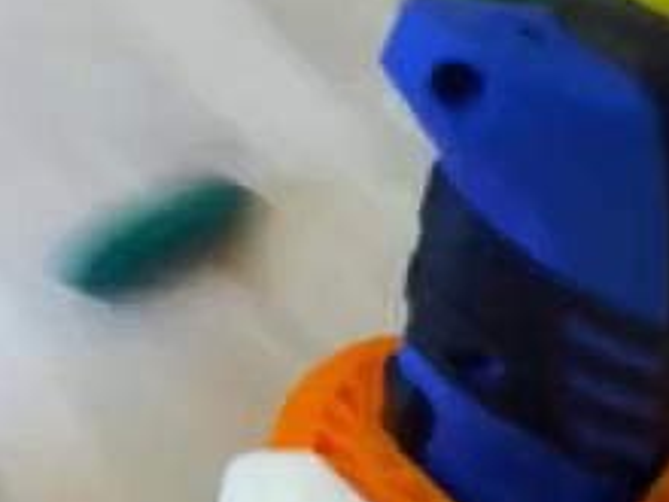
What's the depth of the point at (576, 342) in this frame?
14.6 cm

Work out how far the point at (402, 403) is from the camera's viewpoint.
15.8 cm

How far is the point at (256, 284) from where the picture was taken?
53.5 cm

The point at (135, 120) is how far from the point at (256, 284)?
12.2 cm

